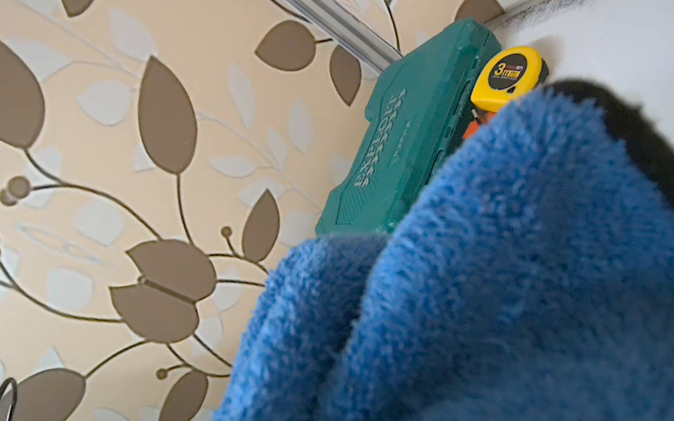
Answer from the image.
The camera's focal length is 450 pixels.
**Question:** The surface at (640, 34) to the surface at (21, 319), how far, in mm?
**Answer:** 766 millimetres

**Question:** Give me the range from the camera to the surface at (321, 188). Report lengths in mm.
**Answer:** 767 millimetres

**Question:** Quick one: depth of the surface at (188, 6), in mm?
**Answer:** 683 millimetres

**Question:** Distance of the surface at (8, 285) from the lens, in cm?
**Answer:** 60.4 centimetres

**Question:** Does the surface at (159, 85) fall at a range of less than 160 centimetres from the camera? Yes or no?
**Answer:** yes

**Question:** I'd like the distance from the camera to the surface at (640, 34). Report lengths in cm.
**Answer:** 35.5 centimetres

